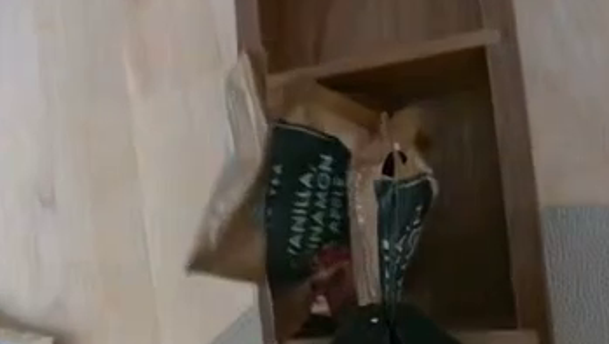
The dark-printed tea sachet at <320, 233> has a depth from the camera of 14 centimetres.
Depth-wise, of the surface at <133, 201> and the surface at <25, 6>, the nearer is the surface at <133, 201>.
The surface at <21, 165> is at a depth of 27 centimetres.
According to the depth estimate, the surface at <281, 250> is 14 centimetres from the camera.
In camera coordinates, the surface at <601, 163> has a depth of 17 centimetres.
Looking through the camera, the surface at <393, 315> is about 10 centimetres away.
